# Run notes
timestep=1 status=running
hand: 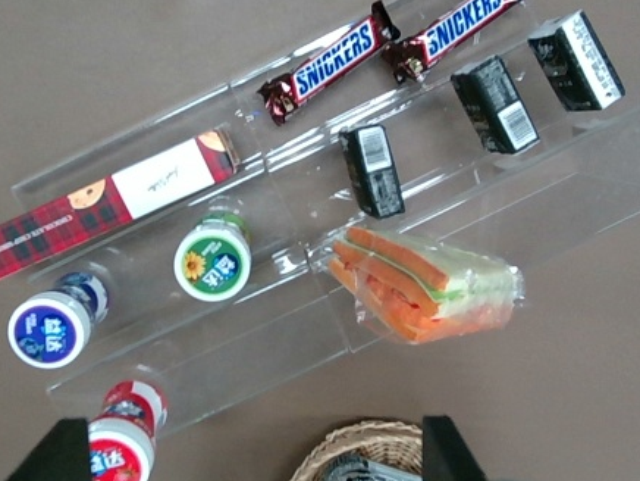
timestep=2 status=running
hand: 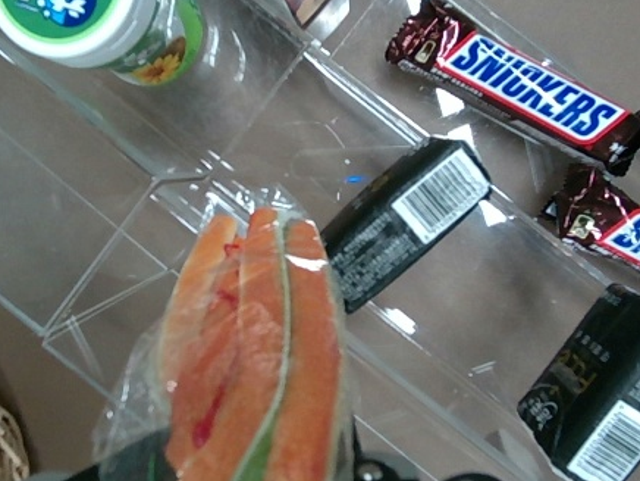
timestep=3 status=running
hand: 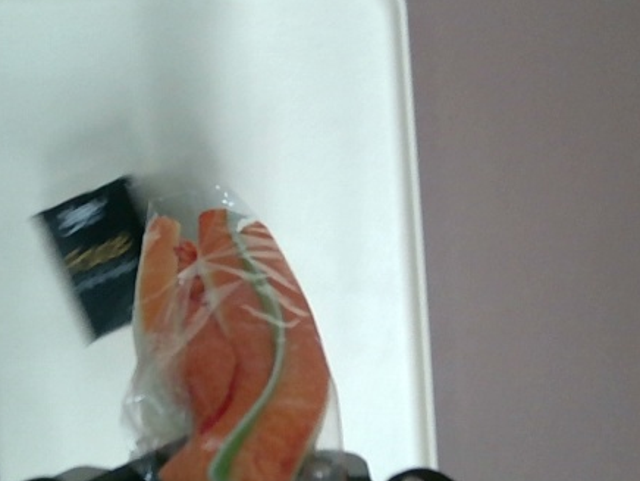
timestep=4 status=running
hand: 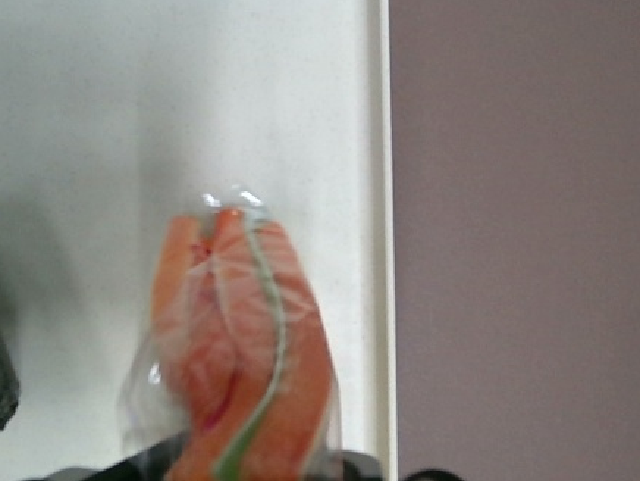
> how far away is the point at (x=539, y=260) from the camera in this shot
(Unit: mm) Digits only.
246
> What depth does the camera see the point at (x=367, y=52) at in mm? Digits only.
220
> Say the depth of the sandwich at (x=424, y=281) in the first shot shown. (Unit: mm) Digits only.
339
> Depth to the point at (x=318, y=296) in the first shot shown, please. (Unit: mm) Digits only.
597
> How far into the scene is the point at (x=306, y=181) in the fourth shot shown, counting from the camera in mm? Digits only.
217
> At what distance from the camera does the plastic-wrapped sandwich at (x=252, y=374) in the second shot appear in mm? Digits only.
112
